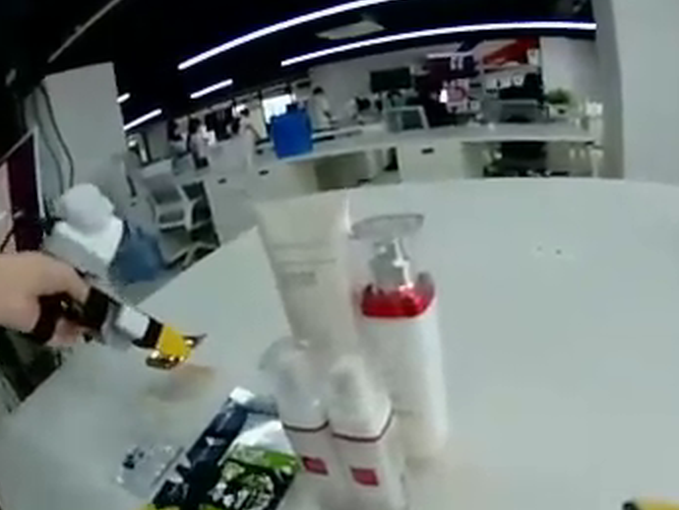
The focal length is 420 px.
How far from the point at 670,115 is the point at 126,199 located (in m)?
4.51

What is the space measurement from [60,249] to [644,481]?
0.50 m

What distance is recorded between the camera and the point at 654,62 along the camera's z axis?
178.8 cm

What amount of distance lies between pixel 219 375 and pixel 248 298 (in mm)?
198

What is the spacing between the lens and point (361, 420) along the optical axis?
0.19m

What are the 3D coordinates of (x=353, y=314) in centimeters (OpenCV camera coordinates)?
(0.8, 3.4, 23.6)

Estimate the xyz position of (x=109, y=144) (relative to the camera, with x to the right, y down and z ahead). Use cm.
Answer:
(-263.7, -134.6, 407.4)

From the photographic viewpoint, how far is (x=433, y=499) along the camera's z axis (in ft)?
0.73

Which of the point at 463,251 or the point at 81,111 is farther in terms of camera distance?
the point at 81,111

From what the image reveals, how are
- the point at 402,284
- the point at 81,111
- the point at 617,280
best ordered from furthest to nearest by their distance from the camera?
the point at 81,111
the point at 617,280
the point at 402,284

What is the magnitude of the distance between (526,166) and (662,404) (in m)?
3.37

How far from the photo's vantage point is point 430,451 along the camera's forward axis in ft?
0.82

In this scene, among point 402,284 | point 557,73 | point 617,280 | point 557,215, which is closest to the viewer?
point 402,284

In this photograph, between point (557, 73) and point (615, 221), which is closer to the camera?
point (615, 221)

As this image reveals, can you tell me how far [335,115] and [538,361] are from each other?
5.82 metres

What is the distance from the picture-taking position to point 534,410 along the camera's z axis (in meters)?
0.27

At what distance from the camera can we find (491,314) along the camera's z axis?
422mm

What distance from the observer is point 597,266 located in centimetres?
47.8

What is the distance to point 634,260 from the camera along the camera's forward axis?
472 mm

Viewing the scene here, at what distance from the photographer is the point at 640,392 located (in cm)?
25.3

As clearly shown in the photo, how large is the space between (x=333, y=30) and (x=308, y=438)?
6.03 metres

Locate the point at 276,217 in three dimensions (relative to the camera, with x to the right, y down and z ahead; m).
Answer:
(-0.037, -0.022, 0.238)

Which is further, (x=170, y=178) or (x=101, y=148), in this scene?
(x=101, y=148)
